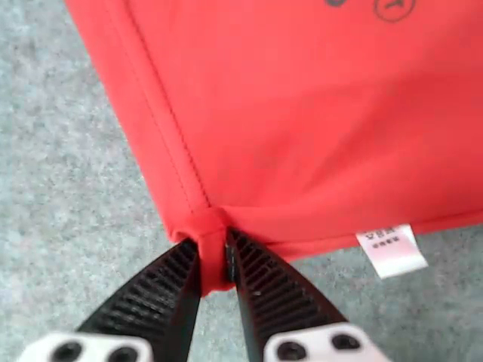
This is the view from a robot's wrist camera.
### To pick up the white label, how wide is it across?
1.7 cm

### Length of the straight line joining the white label at column 391, row 249 and the red shirt at column 303, row 114?
5.7 cm

